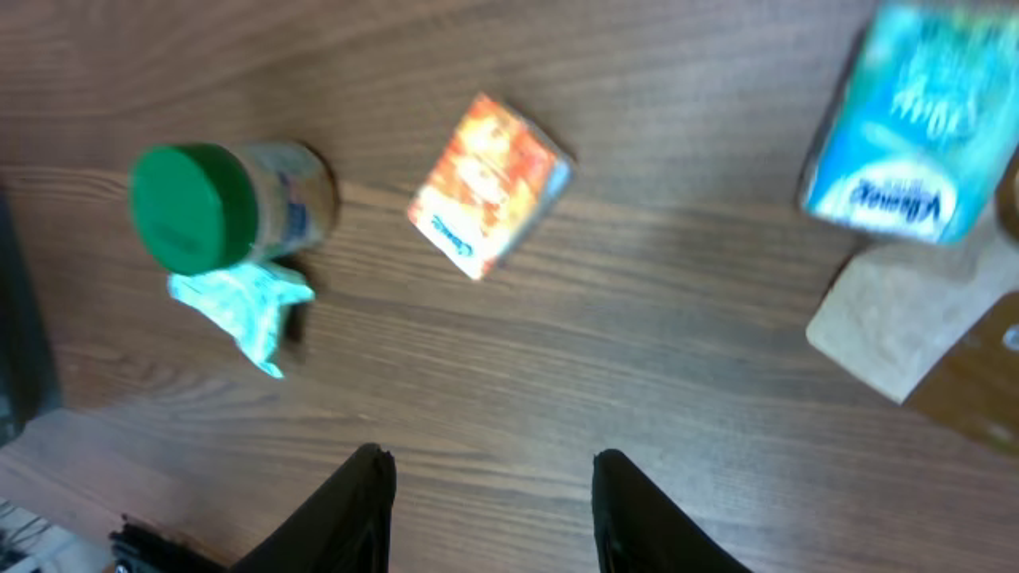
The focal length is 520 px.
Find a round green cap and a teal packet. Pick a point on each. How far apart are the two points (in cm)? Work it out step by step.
Round green cap: pixel (193, 193), depth ≈ 24.8 cm
Teal packet: pixel (908, 166), depth ≈ 16.7 cm
Difference in the image plane ≈ 28.2 cm
Depth difference = 24.8 - 16.7 = 8.1 cm
Distance = √(difference in the image plane² + depth difference²) = √(28.2² + 8.1²) = 29.3 cm
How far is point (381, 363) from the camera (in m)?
0.338
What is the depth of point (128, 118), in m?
0.377
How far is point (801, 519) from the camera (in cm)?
25.3
